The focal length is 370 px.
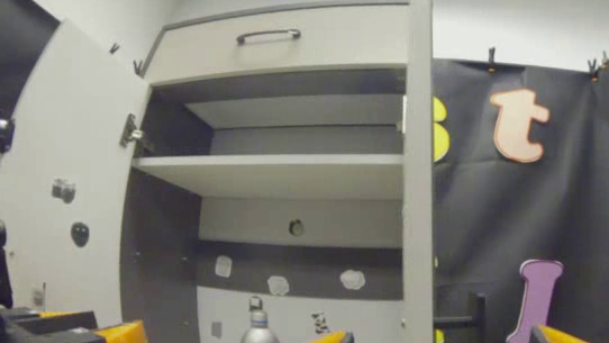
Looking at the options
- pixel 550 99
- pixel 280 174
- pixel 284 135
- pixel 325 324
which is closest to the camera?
pixel 280 174

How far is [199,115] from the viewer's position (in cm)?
76.7

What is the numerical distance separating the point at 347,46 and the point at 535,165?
2.481ft

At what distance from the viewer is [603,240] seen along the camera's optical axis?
0.760m

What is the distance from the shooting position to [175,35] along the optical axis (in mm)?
650

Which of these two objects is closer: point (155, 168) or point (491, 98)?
point (155, 168)

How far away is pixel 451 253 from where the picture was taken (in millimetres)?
902

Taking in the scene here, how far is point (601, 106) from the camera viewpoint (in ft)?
2.886

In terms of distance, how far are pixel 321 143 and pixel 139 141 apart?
38.0 cm

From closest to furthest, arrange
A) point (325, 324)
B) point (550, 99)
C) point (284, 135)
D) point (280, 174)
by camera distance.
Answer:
point (280, 174) → point (325, 324) → point (284, 135) → point (550, 99)

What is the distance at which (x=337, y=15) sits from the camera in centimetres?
56.8

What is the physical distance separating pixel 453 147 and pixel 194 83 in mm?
768

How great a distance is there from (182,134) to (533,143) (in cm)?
97.9

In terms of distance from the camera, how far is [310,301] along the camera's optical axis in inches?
27.32

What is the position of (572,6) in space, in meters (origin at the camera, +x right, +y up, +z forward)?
(1.312, 1.066, 1.331)

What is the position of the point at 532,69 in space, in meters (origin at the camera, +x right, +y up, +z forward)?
(0.766, 0.432, 1.032)

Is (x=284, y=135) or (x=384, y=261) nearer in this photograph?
(x=384, y=261)

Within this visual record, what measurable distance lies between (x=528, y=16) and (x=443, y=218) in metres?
1.296

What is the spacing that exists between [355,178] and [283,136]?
295mm

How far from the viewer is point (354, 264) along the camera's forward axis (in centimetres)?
69.1

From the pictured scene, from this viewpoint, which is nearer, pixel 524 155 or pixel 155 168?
pixel 155 168

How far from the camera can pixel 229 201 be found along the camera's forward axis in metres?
0.808

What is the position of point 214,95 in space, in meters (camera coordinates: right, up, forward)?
(-0.182, 0.161, 0.665)
